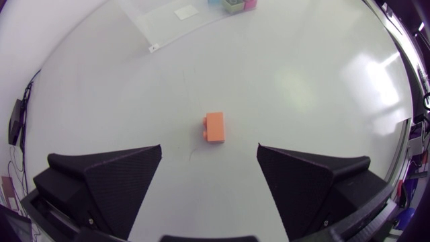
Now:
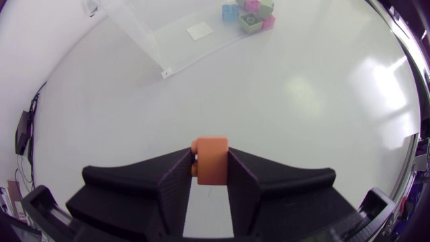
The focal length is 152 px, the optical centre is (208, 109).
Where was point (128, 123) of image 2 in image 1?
[115, 94]
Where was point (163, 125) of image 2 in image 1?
[148, 93]
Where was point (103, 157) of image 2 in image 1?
[90, 130]
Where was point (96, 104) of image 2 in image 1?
[87, 81]
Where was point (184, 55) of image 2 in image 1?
[170, 32]
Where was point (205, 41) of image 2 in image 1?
[191, 20]
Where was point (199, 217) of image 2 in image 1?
[180, 186]
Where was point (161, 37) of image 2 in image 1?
[151, 19]
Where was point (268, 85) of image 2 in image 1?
[248, 56]
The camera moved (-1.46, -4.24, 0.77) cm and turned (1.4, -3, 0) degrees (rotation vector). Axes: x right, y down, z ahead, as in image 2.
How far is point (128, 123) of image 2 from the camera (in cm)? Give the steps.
In image 1: (115, 94)
Lens distortion: too large to triangulate
Estimated depth ≈ 22.4 cm
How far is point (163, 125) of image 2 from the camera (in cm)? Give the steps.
In image 1: (148, 93)
Lens distortion: too large to triangulate
Estimated depth ≈ 21.4 cm
